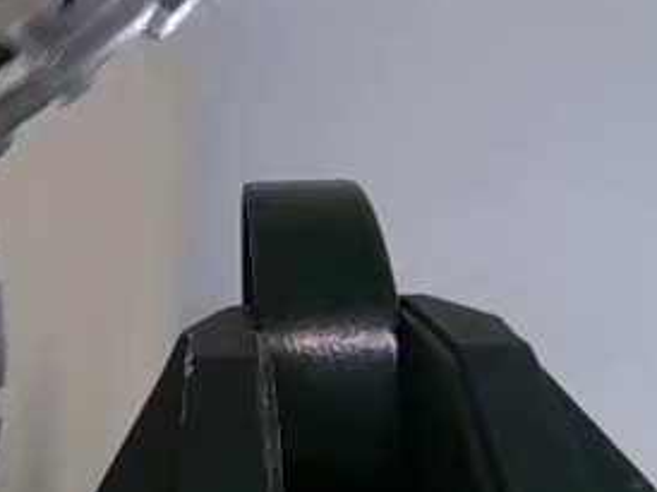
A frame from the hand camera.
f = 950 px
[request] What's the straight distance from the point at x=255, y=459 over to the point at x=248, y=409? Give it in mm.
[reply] Around 6 millimeters, point to point.
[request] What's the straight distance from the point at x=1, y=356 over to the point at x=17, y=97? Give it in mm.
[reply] Around 128 millimeters, point to point.
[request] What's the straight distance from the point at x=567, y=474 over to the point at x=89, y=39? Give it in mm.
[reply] Around 93 millimeters, point to point.
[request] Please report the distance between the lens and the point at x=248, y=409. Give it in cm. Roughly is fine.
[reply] The point at x=248, y=409 sits about 8 centimeters away.
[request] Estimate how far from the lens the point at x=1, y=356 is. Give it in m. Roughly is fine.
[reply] Around 0.25 meters.
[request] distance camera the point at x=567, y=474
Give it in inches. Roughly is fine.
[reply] 3 inches.
